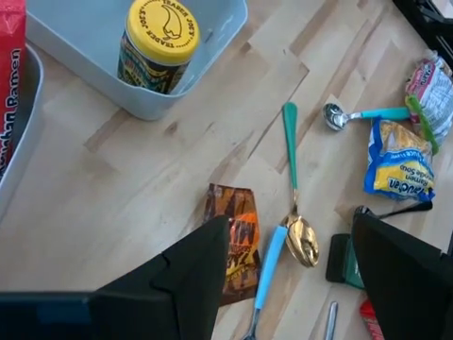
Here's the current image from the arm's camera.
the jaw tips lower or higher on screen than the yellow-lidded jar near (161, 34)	Lower
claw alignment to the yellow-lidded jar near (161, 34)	Left by 8.1 cm / up by 7.3 cm
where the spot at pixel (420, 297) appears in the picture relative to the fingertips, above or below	Below
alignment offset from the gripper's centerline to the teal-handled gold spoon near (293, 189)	Right by 2.3 cm / down by 9.0 cm
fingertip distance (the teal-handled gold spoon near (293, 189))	26.3 cm
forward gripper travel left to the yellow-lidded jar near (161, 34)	13.0 cm
